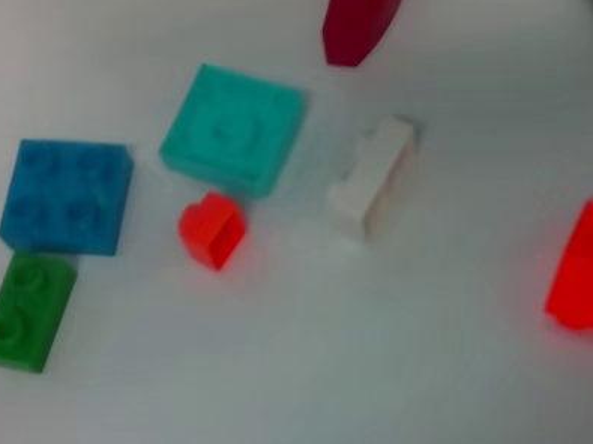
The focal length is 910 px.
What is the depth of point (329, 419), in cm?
24.2
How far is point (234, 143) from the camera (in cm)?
26.3
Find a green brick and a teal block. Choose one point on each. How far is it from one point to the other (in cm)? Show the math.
Green brick: pixel (38, 284), depth ≈ 25.1 cm
Teal block: pixel (236, 126), depth ≈ 26.4 cm
Gap across the image ≈ 7.0 cm
Depth gap = 26.4 - 25.1 = 1.3 cm
Distance = √(gap across the image² + depth gap²) = √(7.0² + 1.3²) = 7.1 cm
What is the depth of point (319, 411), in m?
0.243
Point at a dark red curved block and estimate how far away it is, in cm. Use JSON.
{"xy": [359, 15], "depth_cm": 26.9}
